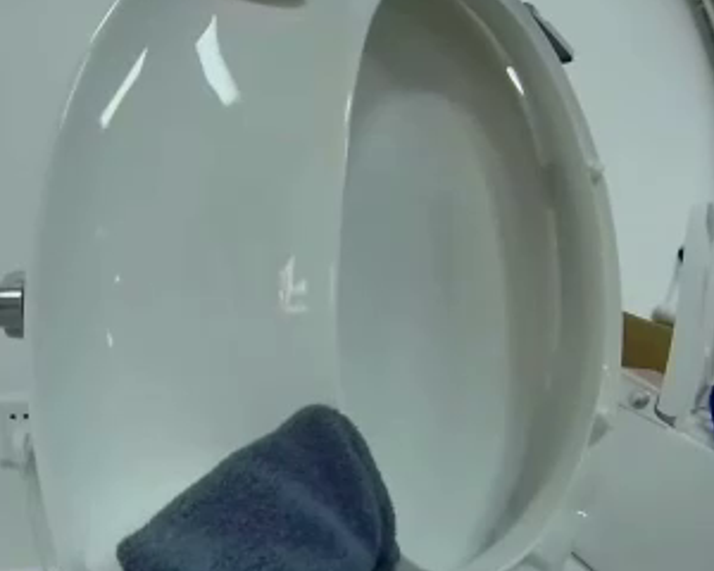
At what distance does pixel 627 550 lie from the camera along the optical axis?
61.0cm

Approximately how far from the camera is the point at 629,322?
1.078m

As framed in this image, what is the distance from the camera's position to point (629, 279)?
118.6 cm

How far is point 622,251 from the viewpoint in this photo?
1103 millimetres

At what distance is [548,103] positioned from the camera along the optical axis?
9.56 inches

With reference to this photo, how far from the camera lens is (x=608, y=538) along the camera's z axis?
0.661 metres
